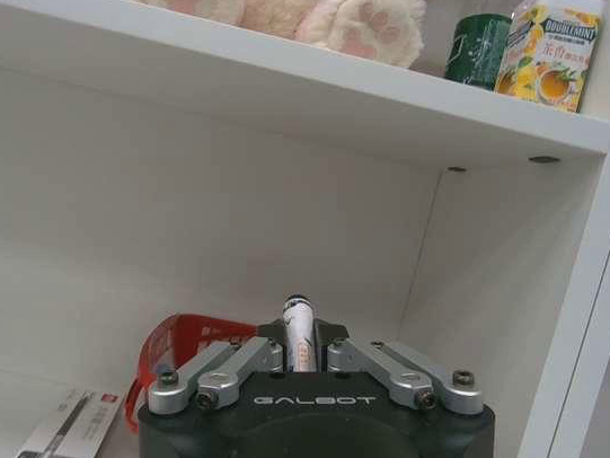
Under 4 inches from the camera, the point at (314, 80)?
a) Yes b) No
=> b
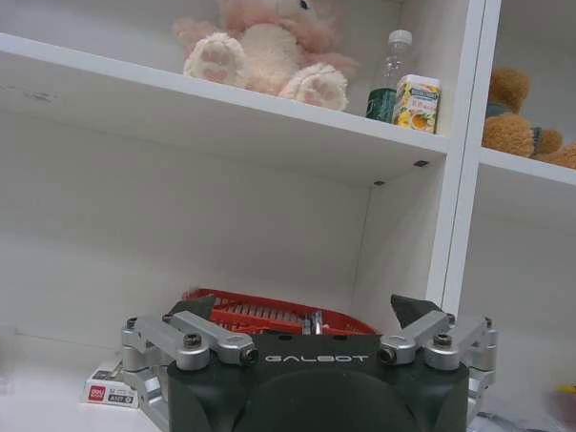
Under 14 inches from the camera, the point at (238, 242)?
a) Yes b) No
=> b
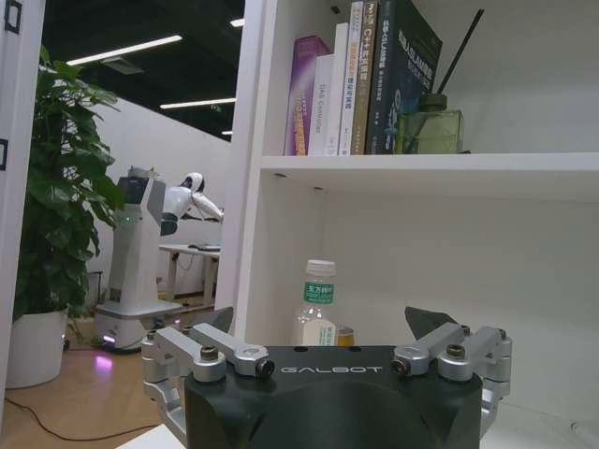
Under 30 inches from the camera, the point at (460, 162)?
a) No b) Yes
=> b
